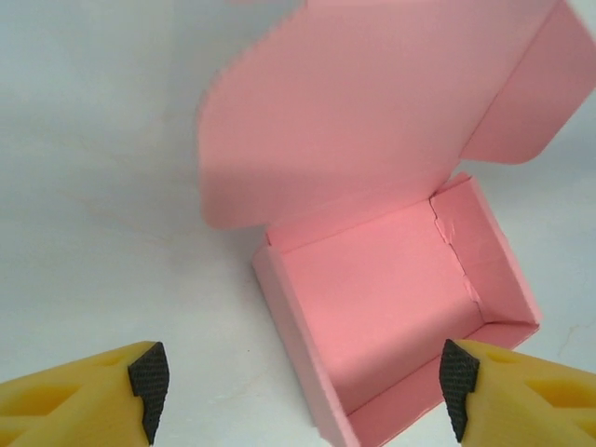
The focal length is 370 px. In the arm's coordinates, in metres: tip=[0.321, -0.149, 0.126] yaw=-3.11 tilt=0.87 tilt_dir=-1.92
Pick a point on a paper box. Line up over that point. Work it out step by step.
Paper box: at (338, 128)
Going straight down, the gripper lands at: (220, 356)
Gap right in the picture ≈ 0.025 m
Gap up in the picture ≈ 0.086 m
Picture right, in the arm's axes = (cos(yaw), sin(yaw)) = (cos(-3.11), sin(-3.11)) = (-1.000, -0.032)
Picture up, in the arm's axes = (-sin(yaw), cos(yaw)) = (0.032, -1.000)
Move = gap right × picture right + gap up × picture up = 0.025 × (-1.000, -0.032) + 0.086 × (0.032, -1.000) = (-0.022, -0.087) m
New position = tip + move = (0.321, -0.149) + (-0.022, -0.087) = (0.299, -0.236) m
Distance to move = √((-0.022)² + (-0.087)²) = 0.090 m
Lined up to begin with (within 0.02 m)? 0.090 ≥ 0.02, so no
